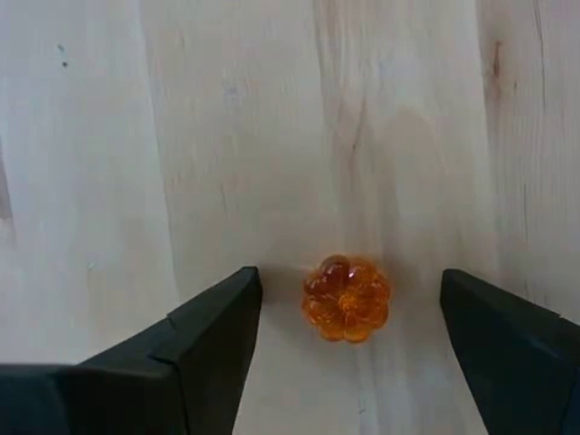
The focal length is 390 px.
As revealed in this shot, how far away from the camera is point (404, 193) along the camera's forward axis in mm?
100

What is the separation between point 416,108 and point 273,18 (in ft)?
0.141

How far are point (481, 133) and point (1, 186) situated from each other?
127 mm

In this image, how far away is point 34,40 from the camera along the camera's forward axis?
0.106 metres

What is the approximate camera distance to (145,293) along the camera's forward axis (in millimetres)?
108

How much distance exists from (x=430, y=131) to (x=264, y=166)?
0.044 m

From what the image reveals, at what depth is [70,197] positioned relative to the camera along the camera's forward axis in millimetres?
108

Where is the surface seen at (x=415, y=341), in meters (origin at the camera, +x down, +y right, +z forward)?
(0.033, 0.034, 0.103)

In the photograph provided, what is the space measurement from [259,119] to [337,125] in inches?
0.80

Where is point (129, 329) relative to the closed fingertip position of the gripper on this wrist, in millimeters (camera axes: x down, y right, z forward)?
(10, -62, 1)

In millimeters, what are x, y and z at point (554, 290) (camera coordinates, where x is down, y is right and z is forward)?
(20, 71, 99)

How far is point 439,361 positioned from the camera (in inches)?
4.05

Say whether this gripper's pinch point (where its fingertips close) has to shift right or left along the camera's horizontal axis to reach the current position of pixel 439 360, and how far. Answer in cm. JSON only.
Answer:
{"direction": "right", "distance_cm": 2.2}

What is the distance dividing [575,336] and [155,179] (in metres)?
0.100

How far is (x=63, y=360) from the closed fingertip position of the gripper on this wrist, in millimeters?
84

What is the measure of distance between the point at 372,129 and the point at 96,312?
8.9cm

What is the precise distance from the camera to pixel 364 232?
0.102 meters

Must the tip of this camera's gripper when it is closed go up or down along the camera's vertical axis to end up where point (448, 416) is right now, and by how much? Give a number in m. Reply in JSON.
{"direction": "down", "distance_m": 0.035}

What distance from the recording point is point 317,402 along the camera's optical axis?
0.350ft

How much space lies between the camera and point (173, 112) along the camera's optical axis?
0.341 feet

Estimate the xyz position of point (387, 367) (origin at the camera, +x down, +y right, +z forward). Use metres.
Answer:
(0.041, 0.027, 0.104)

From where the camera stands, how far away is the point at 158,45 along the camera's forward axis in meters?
0.103
